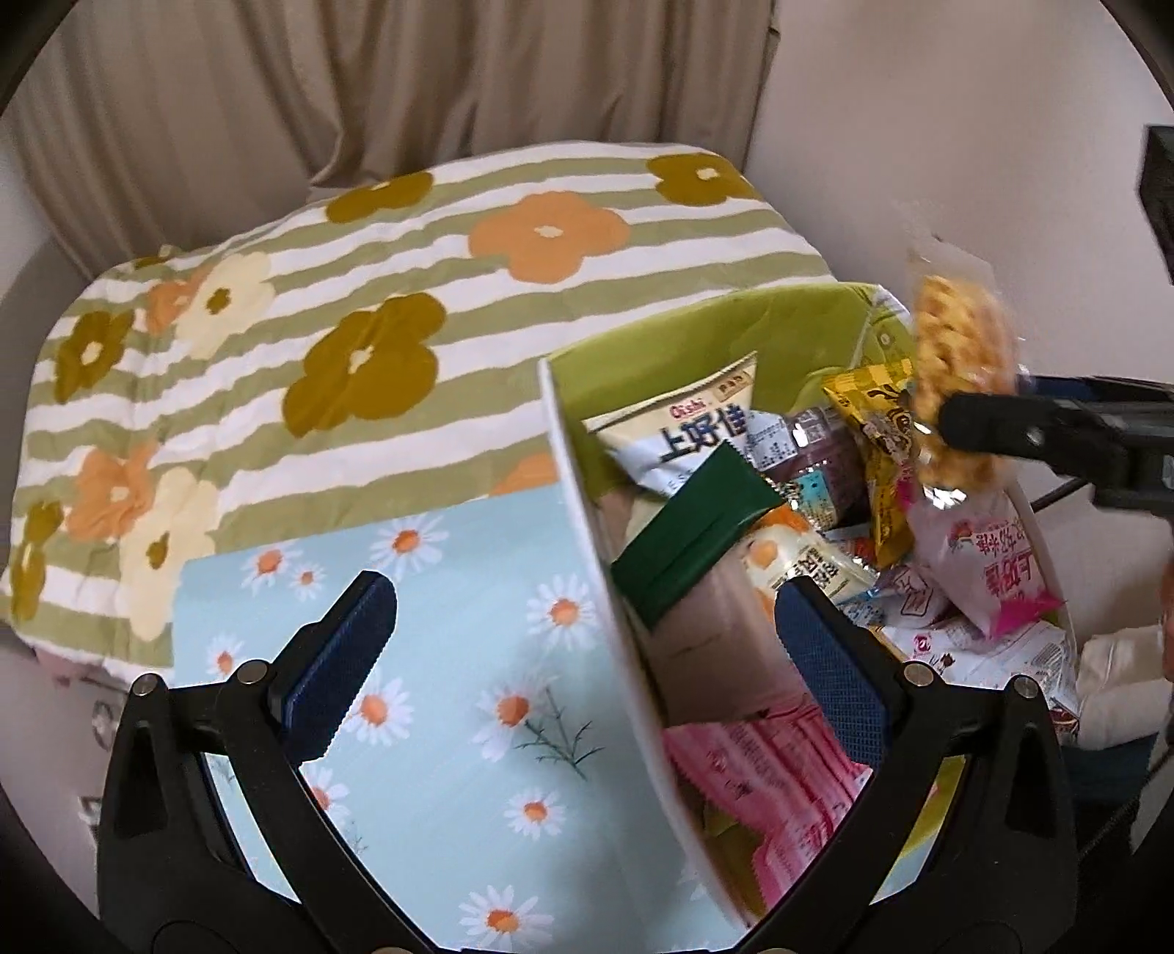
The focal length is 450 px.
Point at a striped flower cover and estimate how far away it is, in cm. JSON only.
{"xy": [367, 294], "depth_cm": 77.9}
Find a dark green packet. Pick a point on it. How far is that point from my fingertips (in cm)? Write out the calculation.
Where the fingertips would meet: at (586, 566), depth: about 13.1 cm
Dark green packet: at (690, 529), depth: about 23.2 cm
Forward = object depth - fingertip depth = 23.2 - 13.1 = 10.1 cm
Right of the fingertips: about 5.5 cm
Down from the fingertips: about 0.8 cm
Distance = sqrt(forward^2 + right^2 + down^2) = sqrt(10.1^2 + 5.5^2 + 0.8^2) = 11.5 cm
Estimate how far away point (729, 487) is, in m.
0.230
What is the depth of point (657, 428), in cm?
27.1
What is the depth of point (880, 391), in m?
0.265
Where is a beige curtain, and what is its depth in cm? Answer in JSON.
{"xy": [441, 81], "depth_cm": 84.6}
